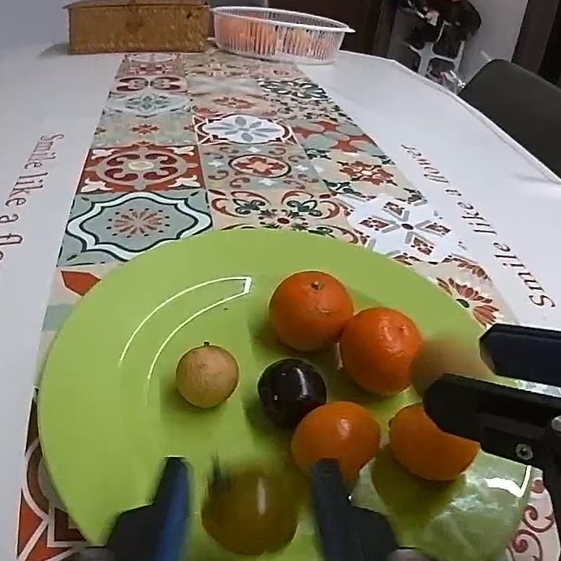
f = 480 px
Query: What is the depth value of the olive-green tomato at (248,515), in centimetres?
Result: Approx. 10.9 cm
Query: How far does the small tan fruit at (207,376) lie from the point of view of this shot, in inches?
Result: Approx. 7.5 in
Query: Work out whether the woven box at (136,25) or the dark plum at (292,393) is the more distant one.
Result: The woven box
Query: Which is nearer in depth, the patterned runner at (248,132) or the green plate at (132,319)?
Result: The green plate
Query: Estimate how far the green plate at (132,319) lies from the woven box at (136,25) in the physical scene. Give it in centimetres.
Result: Approx. 73.6 cm
